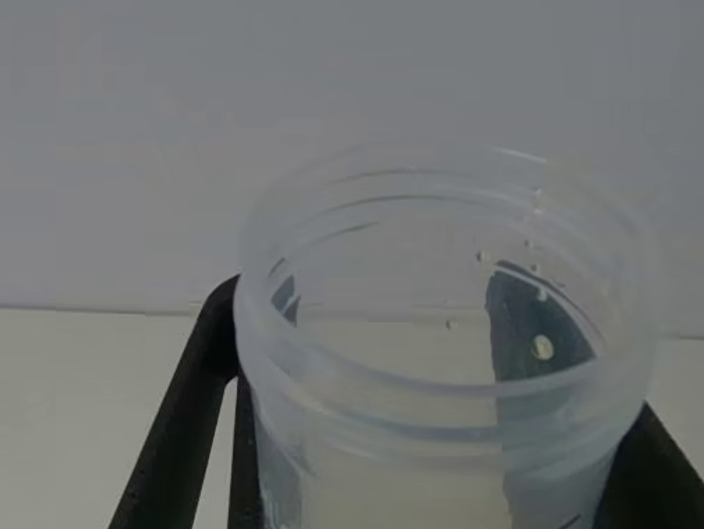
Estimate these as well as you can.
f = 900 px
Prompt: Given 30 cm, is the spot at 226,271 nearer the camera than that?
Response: No.

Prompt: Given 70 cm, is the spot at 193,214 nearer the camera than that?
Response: Yes.

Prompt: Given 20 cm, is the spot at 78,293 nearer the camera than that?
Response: No.

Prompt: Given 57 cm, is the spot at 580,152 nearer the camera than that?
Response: Yes.

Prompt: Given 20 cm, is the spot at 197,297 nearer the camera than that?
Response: No.

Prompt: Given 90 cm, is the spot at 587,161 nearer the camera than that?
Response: Yes.

